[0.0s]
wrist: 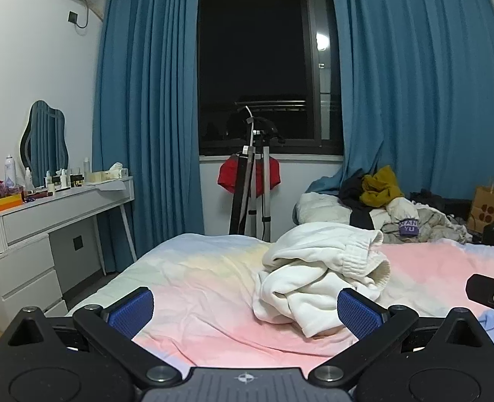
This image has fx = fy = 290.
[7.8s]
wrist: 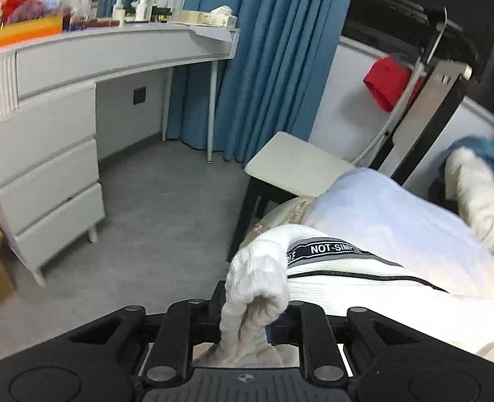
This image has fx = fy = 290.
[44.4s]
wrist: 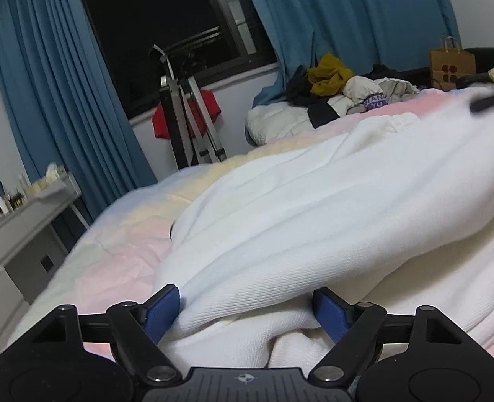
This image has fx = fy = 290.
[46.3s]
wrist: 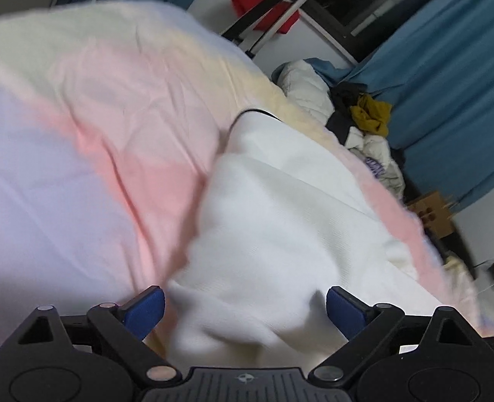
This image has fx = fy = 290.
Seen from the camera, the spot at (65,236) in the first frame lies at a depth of 5.9 feet.
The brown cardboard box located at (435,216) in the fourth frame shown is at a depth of 5.8 feet.
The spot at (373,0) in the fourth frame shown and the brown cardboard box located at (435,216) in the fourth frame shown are 5.2 feet apart.
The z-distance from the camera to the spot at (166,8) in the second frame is 3.6 feet.
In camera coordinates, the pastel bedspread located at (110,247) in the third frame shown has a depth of 1.5 feet.
